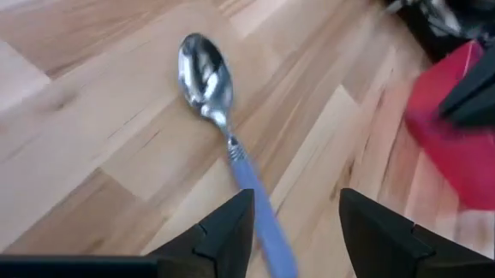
- Please tell me if, in the camera image, the end effector must shift up or down to be aimed at the handle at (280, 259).
- Down
- Distance and direction, both horizontal and vertical, from the gripper's aim to the silver spoon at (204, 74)? A rough figure will do.
- Left 54 millimetres; up 43 millimetres
- Robot self-check: advance 100 millimetres in gripper direction; still short of the handle? Reply YES or NO.
- NO
- How far in front of the end effector tip, along its axis, is the silver spoon? A rough figure will do.
- 80 millimetres
